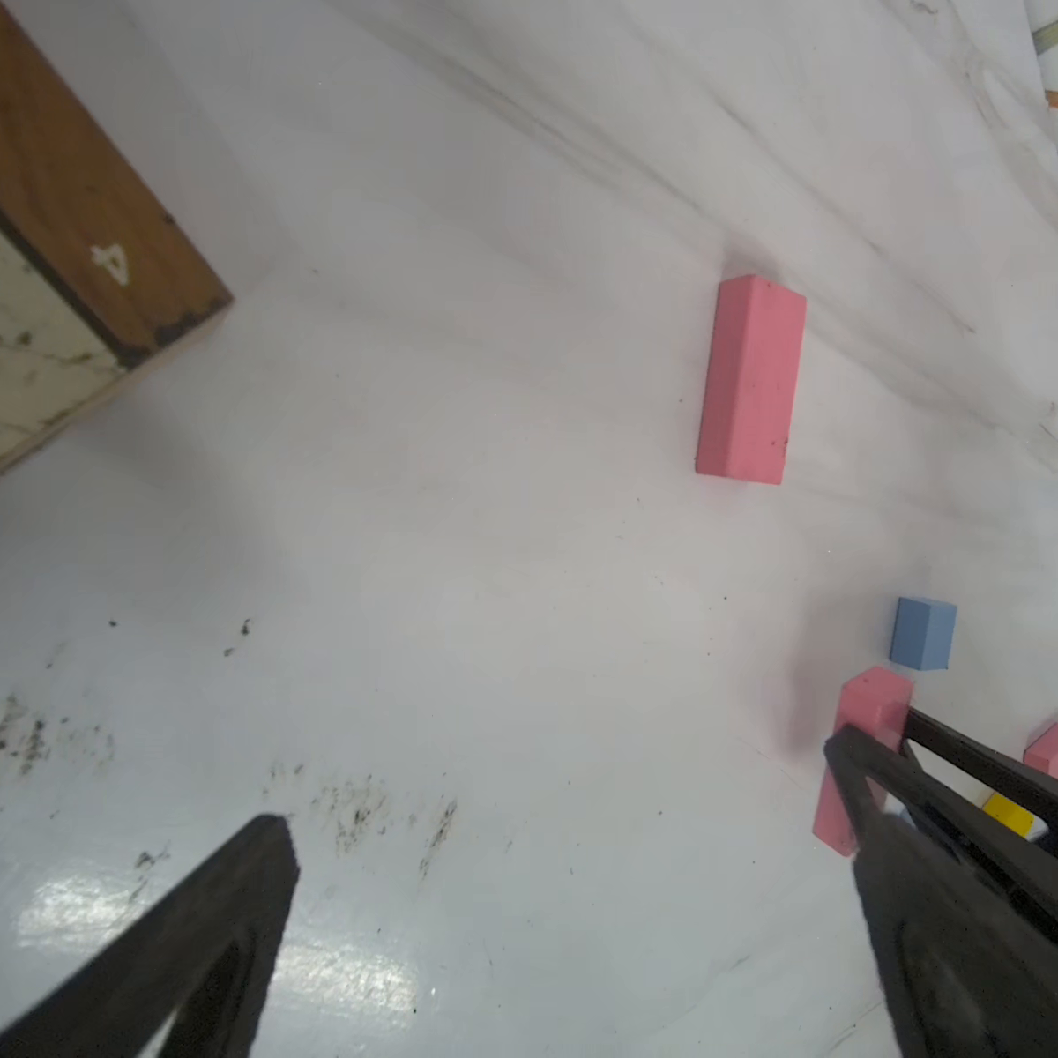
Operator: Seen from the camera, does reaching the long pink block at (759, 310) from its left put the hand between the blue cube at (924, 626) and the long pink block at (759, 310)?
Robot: no
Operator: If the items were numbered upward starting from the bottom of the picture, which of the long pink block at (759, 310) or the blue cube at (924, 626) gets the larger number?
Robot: the long pink block
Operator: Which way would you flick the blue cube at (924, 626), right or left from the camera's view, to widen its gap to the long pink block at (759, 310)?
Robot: right
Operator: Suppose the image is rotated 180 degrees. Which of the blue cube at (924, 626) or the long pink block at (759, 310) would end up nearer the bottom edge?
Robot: the long pink block
